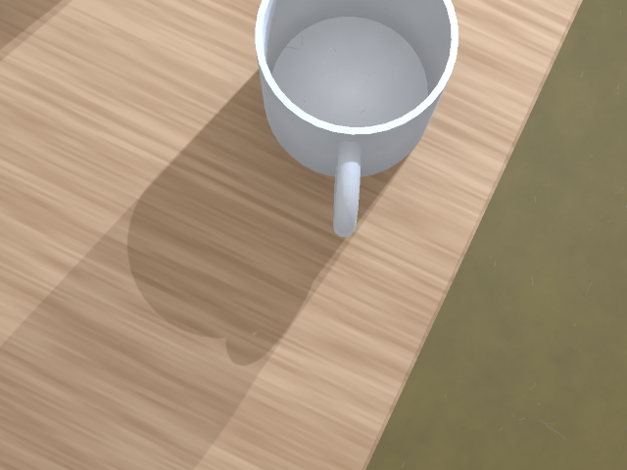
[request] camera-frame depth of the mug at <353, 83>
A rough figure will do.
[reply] About 0.55 metres
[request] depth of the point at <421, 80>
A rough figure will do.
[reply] About 0.55 metres
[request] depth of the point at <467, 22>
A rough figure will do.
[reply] About 0.56 metres
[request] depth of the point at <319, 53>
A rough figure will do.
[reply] About 0.55 metres
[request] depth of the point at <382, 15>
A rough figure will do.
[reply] About 0.54 metres
